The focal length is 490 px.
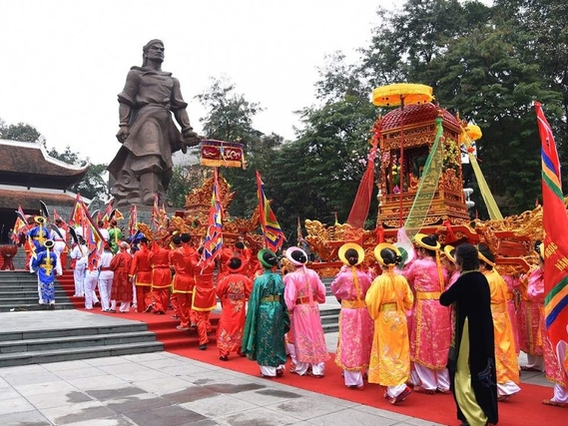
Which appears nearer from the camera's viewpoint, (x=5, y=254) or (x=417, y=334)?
(x=417, y=334)

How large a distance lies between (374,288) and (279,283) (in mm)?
1614

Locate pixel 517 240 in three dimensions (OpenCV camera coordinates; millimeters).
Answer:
(3260, 390, 6813)

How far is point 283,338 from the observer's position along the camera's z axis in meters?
6.14

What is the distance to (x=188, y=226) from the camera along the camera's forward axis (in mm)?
11229

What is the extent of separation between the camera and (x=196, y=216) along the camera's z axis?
12237mm

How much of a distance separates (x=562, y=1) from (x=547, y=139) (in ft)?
69.1

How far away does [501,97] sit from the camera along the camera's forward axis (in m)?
17.1

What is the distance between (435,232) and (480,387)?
11.2ft

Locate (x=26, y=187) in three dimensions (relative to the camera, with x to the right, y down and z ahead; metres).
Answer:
(-14.97, -1.51, 28.41)

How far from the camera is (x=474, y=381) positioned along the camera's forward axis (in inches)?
155

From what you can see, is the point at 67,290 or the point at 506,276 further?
the point at 67,290

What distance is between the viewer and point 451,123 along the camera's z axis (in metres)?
8.57

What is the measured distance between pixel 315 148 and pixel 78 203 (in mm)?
12028

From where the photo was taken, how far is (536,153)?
691 inches

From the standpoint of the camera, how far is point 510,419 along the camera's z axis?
4424 millimetres

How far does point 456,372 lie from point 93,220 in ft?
29.5

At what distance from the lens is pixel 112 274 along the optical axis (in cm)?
1040

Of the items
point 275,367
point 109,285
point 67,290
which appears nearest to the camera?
point 275,367

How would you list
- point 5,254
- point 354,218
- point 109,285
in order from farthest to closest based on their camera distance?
point 5,254 > point 109,285 > point 354,218

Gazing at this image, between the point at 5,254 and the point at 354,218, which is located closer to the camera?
the point at 354,218

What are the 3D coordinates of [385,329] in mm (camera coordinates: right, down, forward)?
(1065, 1222, 5108)

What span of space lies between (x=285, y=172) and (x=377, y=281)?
1853 cm
